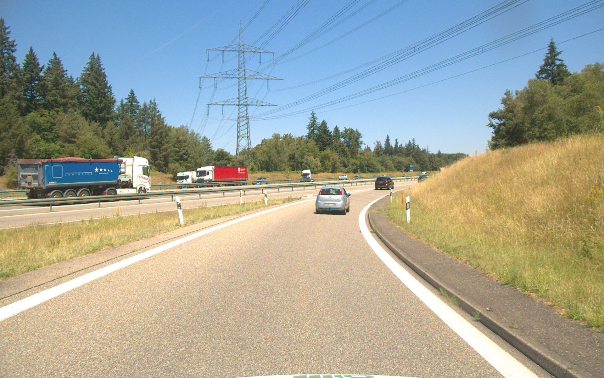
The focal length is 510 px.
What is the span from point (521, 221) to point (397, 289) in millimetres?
5657

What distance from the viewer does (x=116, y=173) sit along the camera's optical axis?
148 ft

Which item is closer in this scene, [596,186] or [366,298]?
[366,298]

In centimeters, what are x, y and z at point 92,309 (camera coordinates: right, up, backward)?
(-264, -145, -626)

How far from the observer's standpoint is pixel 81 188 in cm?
4107

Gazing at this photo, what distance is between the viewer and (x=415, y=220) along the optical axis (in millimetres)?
19519

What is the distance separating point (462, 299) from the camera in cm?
709

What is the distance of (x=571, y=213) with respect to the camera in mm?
12266

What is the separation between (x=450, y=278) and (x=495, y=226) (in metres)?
6.36

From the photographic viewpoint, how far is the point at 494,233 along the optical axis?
40.9 ft

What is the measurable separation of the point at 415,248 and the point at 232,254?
15.0 ft

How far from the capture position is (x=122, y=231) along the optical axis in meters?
16.4

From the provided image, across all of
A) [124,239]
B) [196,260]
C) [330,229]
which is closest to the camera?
[196,260]

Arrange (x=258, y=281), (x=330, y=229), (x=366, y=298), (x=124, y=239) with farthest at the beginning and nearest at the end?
(x=330, y=229)
(x=124, y=239)
(x=258, y=281)
(x=366, y=298)

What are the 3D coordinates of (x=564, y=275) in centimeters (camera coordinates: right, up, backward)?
(388, -128, -766)

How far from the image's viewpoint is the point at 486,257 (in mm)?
10041

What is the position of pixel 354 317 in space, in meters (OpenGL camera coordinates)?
(0.59, -1.55, -6.26)

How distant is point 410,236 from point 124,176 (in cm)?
3485

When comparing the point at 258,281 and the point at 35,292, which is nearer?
the point at 35,292

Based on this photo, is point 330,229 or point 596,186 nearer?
point 596,186

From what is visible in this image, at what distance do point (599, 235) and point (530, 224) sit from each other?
239 centimetres

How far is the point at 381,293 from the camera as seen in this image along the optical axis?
25.8ft

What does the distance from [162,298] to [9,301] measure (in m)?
1.93
